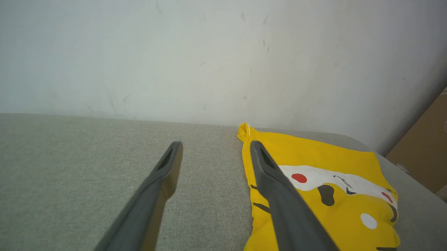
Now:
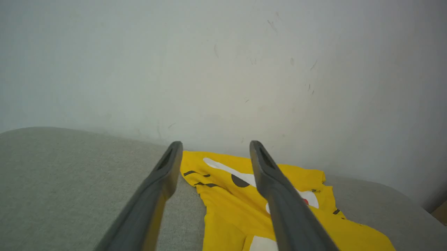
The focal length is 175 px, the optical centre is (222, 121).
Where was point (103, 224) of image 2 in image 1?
[42, 194]
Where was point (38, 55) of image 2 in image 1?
out of view
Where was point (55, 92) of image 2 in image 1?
out of view
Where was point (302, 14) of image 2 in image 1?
out of view
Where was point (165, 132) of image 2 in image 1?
[120, 106]
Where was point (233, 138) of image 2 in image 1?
[195, 105]
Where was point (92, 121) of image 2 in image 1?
[35, 103]
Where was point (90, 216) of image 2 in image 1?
[28, 188]
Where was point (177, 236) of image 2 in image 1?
[124, 194]
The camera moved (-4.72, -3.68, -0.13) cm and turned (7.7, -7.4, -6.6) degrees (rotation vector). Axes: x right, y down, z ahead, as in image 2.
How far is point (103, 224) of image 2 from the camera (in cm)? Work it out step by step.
In image 1: (42, 194)
Lens distortion: too large to triangulate
Estimated depth ≈ 20.4 cm
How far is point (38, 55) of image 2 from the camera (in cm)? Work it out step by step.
In image 1: out of view, so can't triangulate
Estimated depth ≈ 41.7 cm
